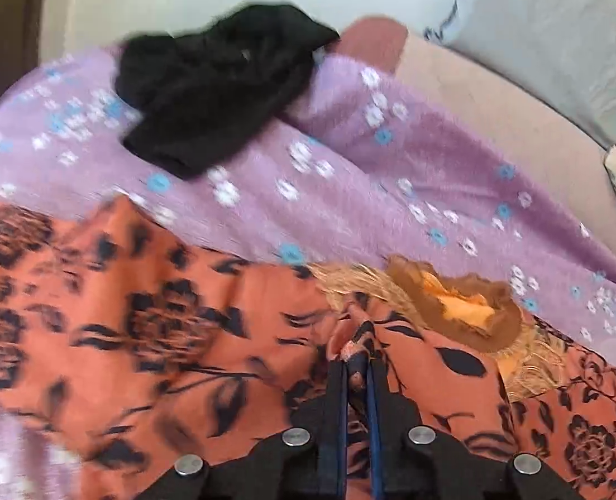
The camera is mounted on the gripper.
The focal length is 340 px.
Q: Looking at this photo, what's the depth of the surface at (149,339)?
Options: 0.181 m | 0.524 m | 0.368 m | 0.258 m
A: 0.181 m
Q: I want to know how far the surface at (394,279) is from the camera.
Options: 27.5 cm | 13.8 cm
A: 27.5 cm
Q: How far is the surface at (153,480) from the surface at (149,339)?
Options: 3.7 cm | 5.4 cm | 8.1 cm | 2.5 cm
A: 8.1 cm
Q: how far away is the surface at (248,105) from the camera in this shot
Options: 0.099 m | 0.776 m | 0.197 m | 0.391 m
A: 0.391 m
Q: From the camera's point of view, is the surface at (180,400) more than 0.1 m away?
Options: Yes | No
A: Yes
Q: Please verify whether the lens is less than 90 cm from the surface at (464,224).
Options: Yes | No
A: Yes
